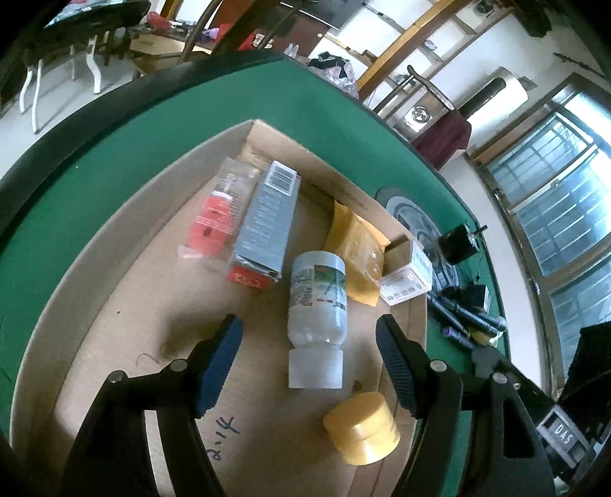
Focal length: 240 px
<question>Let me know the depth of the shallow cardboard box seen at (114, 244). Report lengths in mm.</question>
<answer>Around 73mm.</answer>
<question>For this image, is the white bottle seen at (319, 301) less than 300mm away from the camera?</question>
<answer>Yes.</answer>
<question>How much larger is the depth of the green-topped table seen at (160, 126) than that of the yellow jar seen at (361, 427)? Report lengths in mm.</question>
<answer>Around 48mm.</answer>
<question>What is the depth value of the spot at (257, 252)? Report lengths in mm.</question>
<answer>Around 105mm.</answer>
